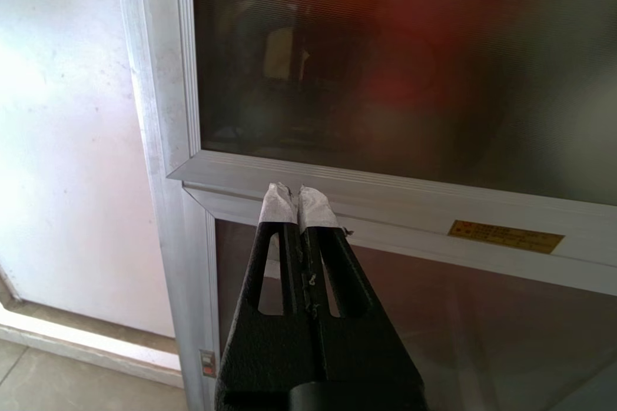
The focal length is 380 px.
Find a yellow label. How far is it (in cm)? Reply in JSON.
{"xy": [506, 235], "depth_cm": 31.8}
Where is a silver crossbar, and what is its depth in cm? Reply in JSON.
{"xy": [414, 200], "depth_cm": 31.9}
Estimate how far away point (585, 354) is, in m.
0.384
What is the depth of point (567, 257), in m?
0.318
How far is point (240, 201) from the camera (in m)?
0.361
